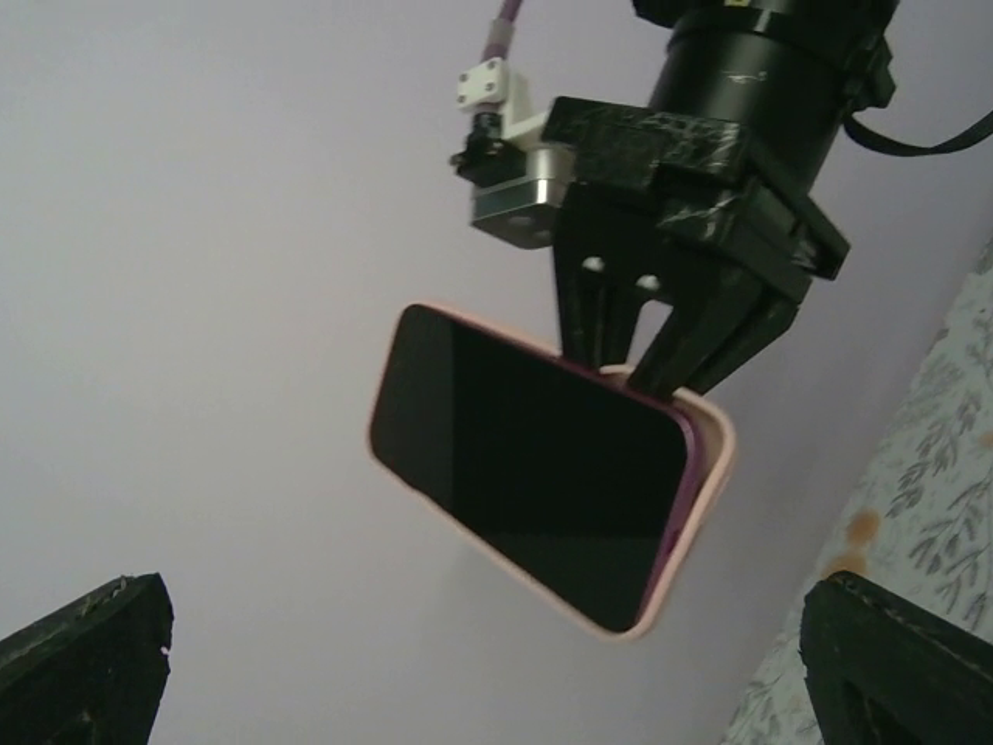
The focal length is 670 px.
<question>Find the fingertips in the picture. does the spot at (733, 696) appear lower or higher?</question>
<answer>lower</answer>
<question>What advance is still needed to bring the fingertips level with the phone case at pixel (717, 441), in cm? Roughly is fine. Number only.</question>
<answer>9</answer>
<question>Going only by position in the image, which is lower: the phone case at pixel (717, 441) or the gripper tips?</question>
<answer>the gripper tips</answer>
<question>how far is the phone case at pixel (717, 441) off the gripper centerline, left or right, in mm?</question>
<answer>67 right</answer>
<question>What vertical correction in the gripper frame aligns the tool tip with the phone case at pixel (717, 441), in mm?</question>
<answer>28 down</answer>
